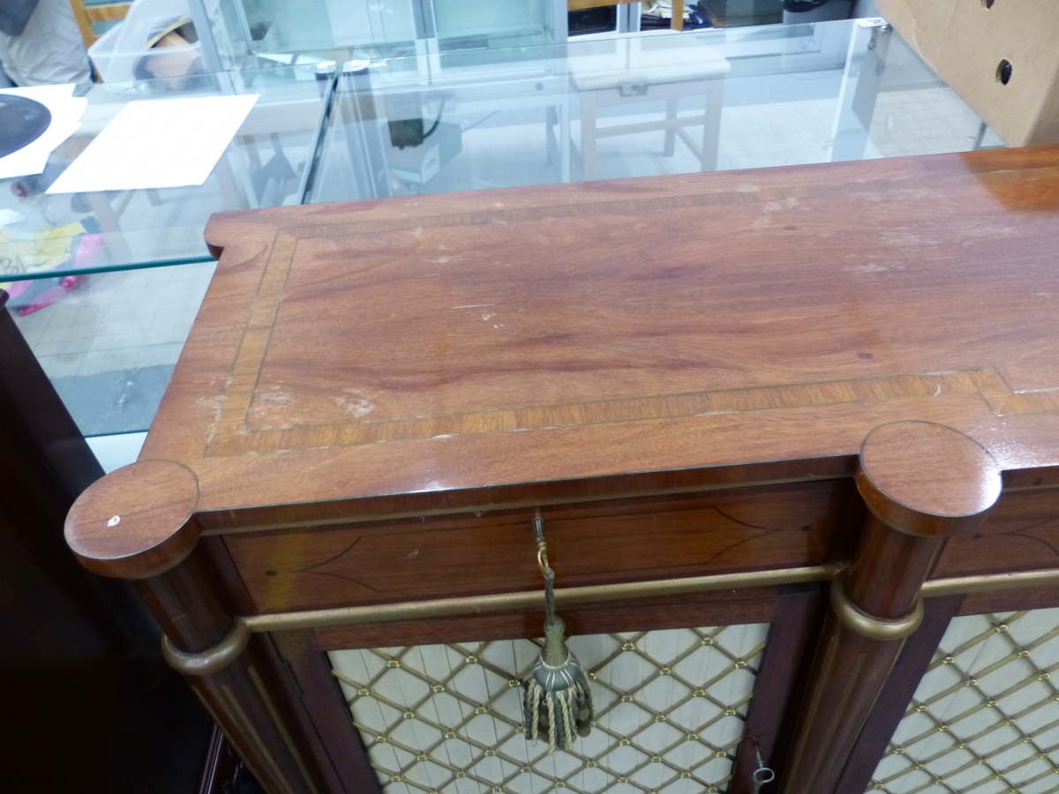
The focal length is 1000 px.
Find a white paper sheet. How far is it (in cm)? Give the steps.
Location: (158, 145)
Edges: (48, 190), (255, 101)
Apparent size = sqrt((255 - 48)^2 + (190 - 101)^2) = 225 px
True size: about 27.6 cm
Distance from the camera = focal length * true size / apparent size = 1000 * 27.6 / 225 = 122.7 cm
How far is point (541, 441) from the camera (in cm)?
78.9
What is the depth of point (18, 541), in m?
0.99
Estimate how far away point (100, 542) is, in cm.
73.6
